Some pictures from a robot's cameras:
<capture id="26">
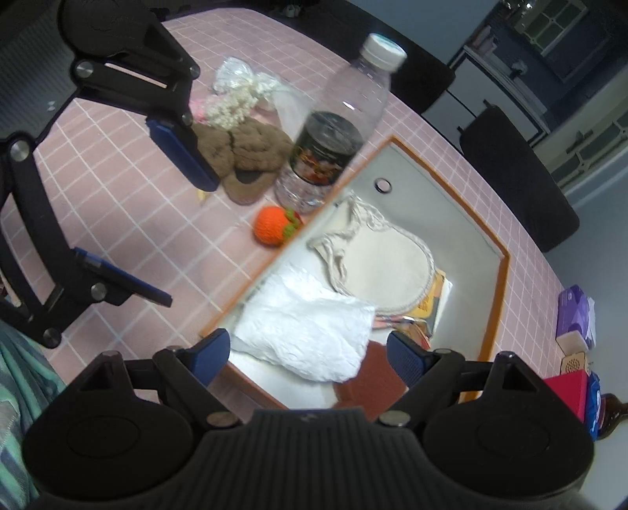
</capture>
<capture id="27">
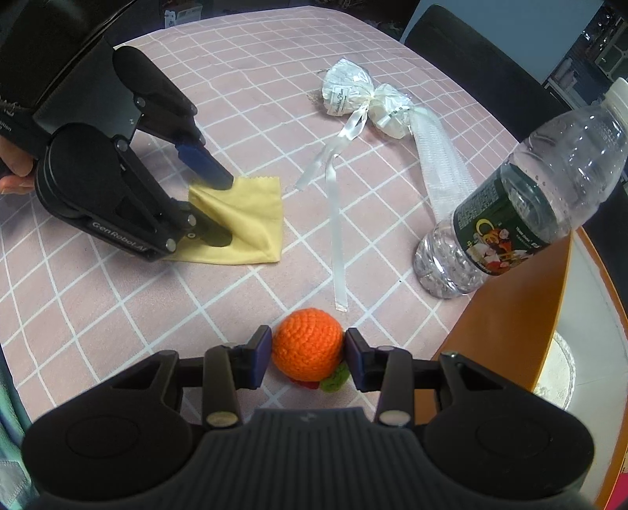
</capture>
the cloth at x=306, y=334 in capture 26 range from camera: 250 millimetres
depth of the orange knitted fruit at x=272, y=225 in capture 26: 290 millimetres
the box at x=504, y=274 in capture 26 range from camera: 288 millimetres
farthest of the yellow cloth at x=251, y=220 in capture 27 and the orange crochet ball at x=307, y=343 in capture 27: The yellow cloth
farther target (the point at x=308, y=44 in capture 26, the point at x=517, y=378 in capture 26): The point at x=308, y=44 in capture 26
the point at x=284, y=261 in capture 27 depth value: 219 millimetres
